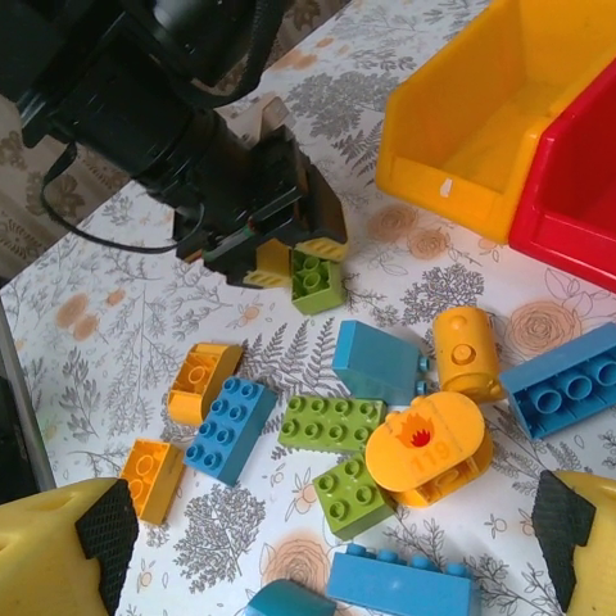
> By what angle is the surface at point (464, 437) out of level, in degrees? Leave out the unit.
0
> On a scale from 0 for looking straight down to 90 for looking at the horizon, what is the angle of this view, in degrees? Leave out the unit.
44
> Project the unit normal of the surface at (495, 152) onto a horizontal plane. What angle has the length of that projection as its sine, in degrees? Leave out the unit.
2
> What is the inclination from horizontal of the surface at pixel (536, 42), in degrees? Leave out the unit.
85
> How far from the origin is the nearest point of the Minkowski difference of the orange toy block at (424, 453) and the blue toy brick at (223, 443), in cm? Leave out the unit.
8.8
